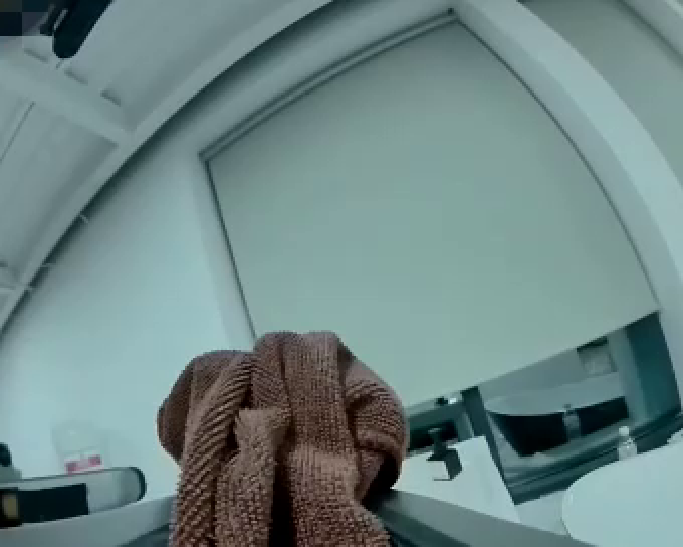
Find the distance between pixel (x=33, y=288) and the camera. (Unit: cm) 192.7
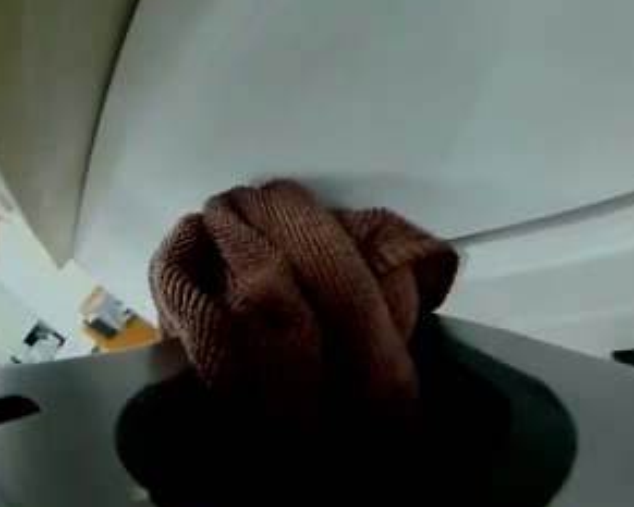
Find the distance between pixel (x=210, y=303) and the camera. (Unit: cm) 7.9
